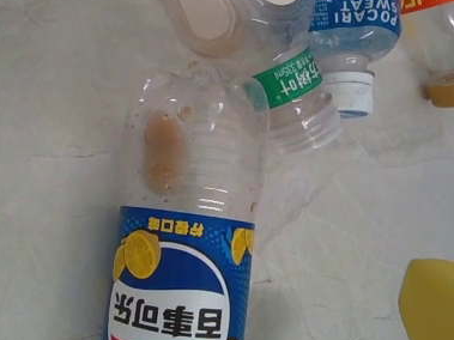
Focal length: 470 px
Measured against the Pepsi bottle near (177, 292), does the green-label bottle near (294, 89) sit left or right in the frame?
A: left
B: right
B: right

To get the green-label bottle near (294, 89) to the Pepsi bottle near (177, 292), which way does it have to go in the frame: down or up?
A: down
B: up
A: down

